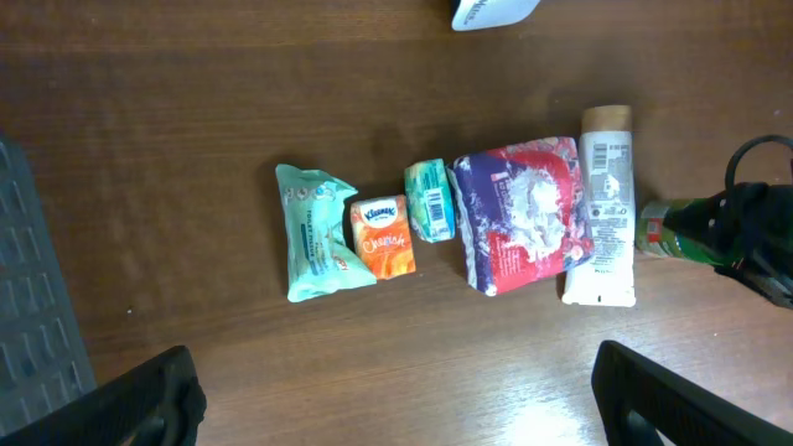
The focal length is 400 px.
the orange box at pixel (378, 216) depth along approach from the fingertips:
27.7 cm
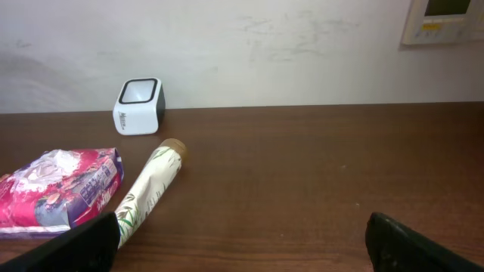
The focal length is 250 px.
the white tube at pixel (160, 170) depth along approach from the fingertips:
21.2 cm
